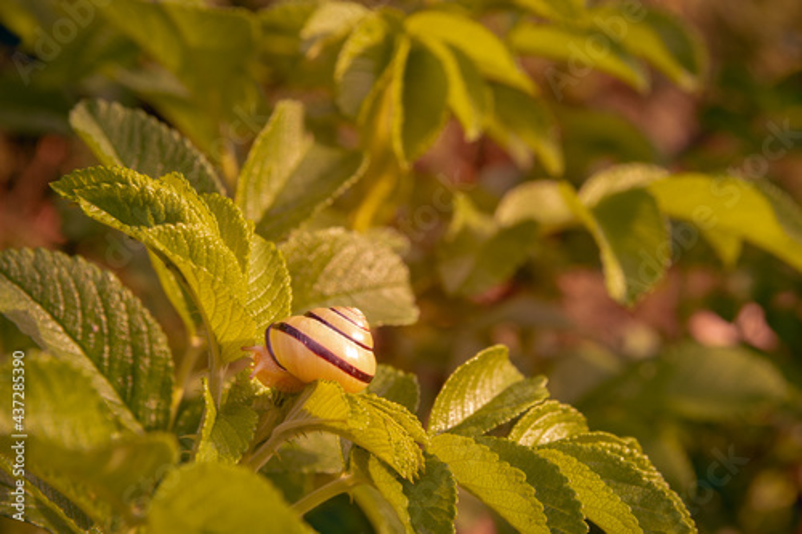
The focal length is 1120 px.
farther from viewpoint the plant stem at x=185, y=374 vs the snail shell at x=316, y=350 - the plant stem
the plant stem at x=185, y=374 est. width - 0.3 centimetres
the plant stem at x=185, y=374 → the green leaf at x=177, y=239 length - 6.0 centimetres
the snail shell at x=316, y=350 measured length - 2.0 centimetres
